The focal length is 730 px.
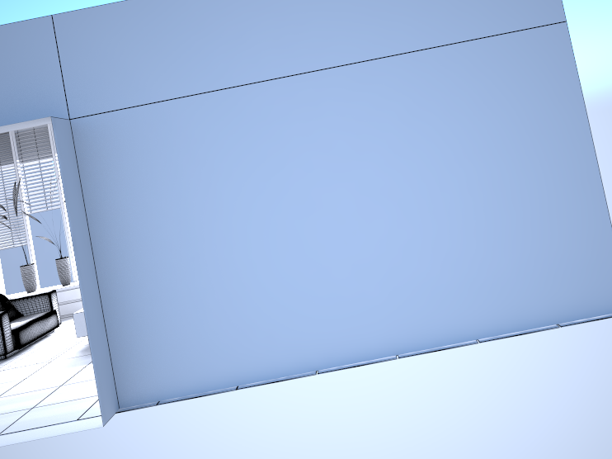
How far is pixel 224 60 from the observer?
551 cm

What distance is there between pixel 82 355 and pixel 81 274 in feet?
10.1

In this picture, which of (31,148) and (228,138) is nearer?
(228,138)

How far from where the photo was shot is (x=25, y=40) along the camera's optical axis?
18.3 ft

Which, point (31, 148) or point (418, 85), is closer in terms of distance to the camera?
point (418, 85)

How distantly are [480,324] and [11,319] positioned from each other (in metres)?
6.73

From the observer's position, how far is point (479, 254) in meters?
5.54

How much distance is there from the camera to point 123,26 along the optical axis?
18.1ft

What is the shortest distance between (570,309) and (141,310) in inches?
127

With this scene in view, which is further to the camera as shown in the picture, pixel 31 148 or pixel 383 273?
pixel 31 148

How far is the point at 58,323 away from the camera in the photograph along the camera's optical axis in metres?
10.3

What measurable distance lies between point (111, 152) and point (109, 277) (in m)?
0.95

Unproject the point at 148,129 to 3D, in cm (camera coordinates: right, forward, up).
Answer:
(-121, 559, 77)

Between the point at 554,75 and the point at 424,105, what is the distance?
3.35ft

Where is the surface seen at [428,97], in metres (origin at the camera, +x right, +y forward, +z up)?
(0.94, 5.45, 1.00)

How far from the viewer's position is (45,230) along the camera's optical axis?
23571mm

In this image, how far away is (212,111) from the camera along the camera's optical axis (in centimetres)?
555

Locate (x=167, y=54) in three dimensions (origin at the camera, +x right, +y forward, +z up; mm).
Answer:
(-1079, 5527, 1340)

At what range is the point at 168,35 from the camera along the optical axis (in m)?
5.51

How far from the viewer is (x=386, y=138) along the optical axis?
5497 millimetres

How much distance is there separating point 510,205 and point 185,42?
9.14 feet
